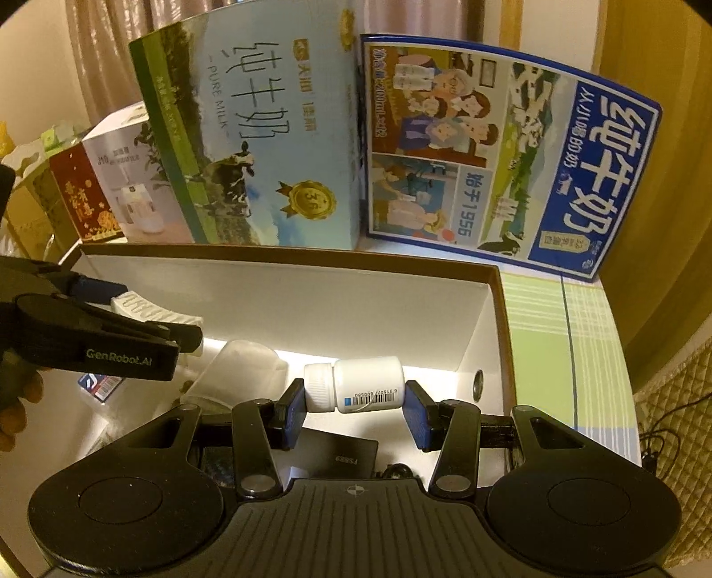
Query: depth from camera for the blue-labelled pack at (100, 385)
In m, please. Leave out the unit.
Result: 0.211
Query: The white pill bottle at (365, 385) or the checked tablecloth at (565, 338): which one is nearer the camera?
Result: white pill bottle
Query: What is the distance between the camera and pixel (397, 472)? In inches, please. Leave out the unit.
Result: 7.5
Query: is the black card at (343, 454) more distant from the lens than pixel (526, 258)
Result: no
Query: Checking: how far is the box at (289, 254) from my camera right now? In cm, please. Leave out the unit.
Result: 19.2
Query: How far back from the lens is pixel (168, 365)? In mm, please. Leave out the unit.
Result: 140
